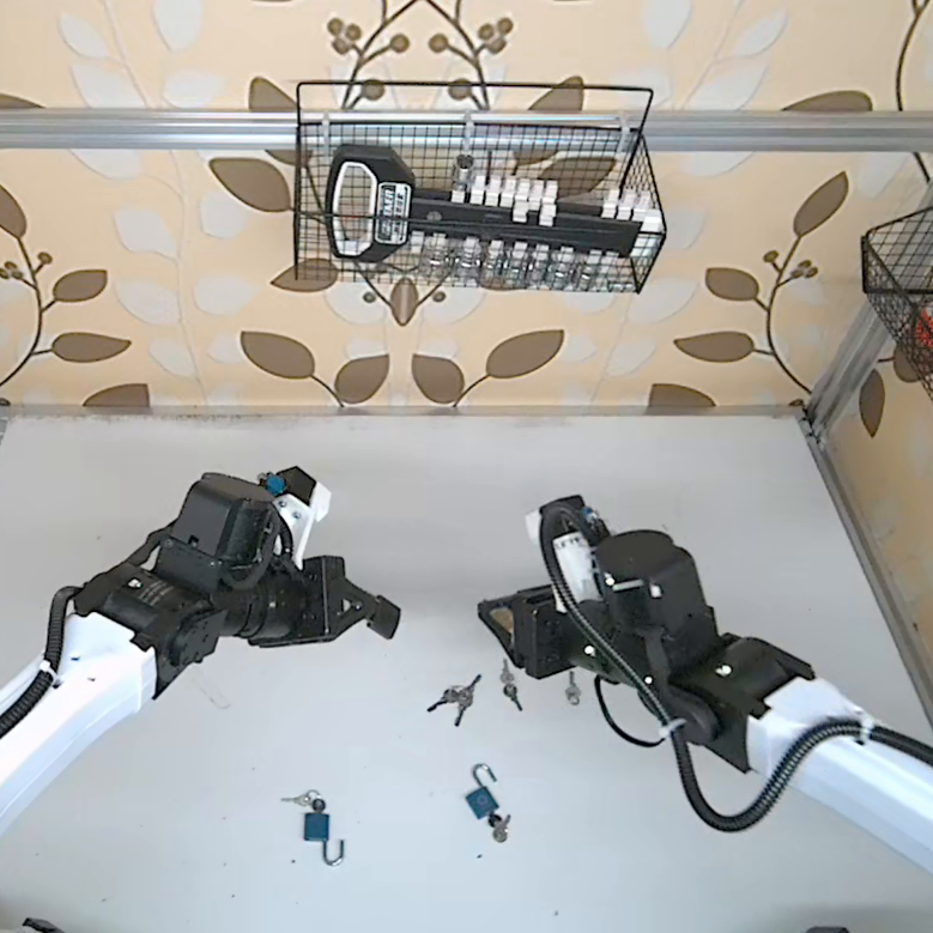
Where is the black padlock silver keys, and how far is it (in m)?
(460, 696), 0.956 m
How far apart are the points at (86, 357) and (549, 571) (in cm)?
81.1
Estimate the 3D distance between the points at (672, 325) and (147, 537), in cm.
80.2
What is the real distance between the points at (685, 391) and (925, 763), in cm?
81.9
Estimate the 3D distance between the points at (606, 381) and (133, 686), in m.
0.891
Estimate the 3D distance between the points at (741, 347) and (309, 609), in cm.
79.7
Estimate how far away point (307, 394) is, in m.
1.243
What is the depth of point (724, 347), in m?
1.183
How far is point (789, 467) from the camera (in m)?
1.171
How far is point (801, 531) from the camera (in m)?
1.107
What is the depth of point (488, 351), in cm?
119.6
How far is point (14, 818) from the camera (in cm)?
48.5
